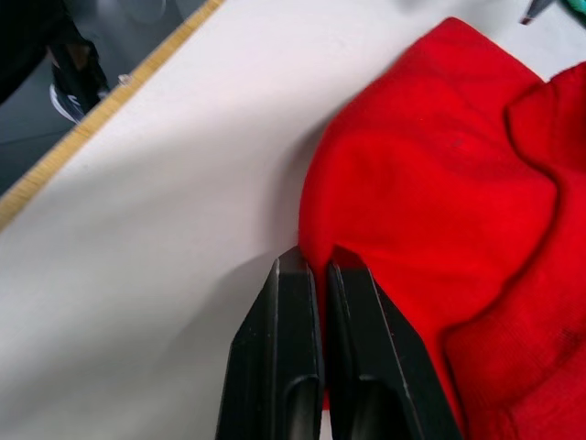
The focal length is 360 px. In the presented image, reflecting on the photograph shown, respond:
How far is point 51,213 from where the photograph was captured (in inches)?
3.59

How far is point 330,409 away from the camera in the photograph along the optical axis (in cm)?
7.0

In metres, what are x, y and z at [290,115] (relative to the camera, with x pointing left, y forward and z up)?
(0.001, 0.128, 0.036)

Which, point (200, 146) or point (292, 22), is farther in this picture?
point (292, 22)

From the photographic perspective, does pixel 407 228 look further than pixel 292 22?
No

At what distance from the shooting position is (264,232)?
0.340ft

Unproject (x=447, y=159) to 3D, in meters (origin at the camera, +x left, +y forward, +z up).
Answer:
(-0.053, 0.121, 0.020)

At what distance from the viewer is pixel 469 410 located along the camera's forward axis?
0.097 meters

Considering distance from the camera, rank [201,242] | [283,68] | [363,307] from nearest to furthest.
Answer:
[363,307], [201,242], [283,68]

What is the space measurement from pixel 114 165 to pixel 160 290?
0.039 m

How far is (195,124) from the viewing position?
0.118 m

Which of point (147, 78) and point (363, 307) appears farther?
point (147, 78)

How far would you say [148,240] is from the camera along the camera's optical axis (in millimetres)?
96

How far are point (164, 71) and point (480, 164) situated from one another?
11.8cm

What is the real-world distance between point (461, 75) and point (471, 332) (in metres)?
0.115

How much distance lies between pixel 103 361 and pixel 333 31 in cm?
15.5

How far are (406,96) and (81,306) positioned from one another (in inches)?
4.81

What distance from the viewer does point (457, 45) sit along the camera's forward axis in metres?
0.167

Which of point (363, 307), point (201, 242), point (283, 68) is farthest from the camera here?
point (283, 68)

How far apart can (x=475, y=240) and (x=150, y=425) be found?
106 millimetres

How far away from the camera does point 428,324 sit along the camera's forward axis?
0.107 meters

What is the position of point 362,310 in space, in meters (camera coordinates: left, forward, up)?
(-0.013, 0.066, -0.017)

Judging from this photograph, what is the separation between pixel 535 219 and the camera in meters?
0.132
